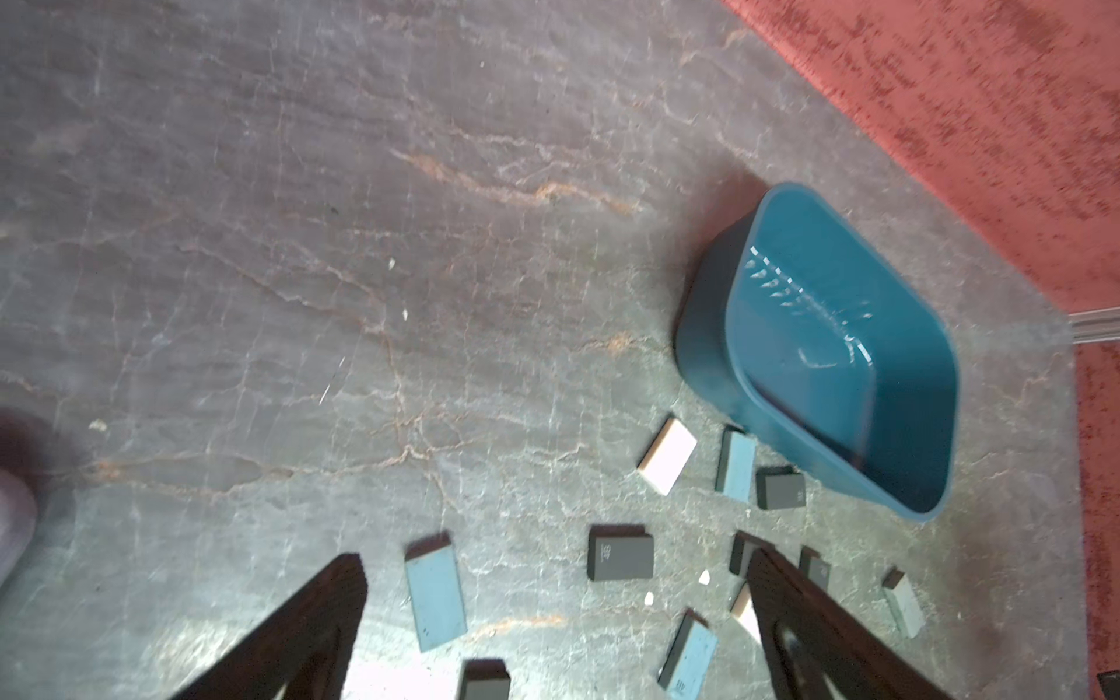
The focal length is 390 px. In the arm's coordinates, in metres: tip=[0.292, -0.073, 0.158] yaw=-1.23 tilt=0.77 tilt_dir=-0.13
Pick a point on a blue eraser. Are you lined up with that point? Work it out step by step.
Blue eraser: pixel (434, 596)
Spot straight below the gripper: (454, 491)
Error right in the image ≈ -0.009 m
Error up in the image ≈ -0.049 m
Image right, in the arm's axes = (cos(yaw), sin(yaw)) = (cos(-1.23), sin(-1.23)) = (0.334, -0.942)
Image up, in the arm's axes = (-sin(yaw), cos(yaw)) = (0.942, 0.334)
Move = error right × image right + error up × image up = -0.009 × (0.334, -0.942) + (-0.049) × (0.942, 0.334) = (-0.049, -0.008) m
Target = tip + move = (0.292, -0.073) + (-0.049, -0.008) = (0.243, -0.081) m
Length of the move = √((-0.049)² + (-0.008)²) = 0.050 m
Lined up (within 0.02 m)? 0.050 ≥ 0.02, so no
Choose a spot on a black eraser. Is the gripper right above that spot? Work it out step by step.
Black eraser: pixel (620, 554)
Spot straight below the gripper: (454, 491)
Error right in the image ≈ 0.104 m
Error up in the image ≈ -0.041 m
Image right, in the arm's axes = (cos(yaw), sin(yaw)) = (cos(-1.23), sin(-1.23)) = (0.334, -0.942)
Image up, in the arm's axes = (-sin(yaw), cos(yaw)) = (0.942, 0.334)
Move = error right × image right + error up × image up = 0.104 × (0.334, -0.942) + (-0.041) × (0.942, 0.334) = (-0.004, -0.112) m
Target = tip + move = (0.292, -0.073) + (-0.004, -0.112) = (0.288, -0.185) m
Length of the move = √((-0.004)² + (-0.112)²) = 0.112 m
Lined up (within 0.02 m)? 0.112 ≥ 0.02, so no
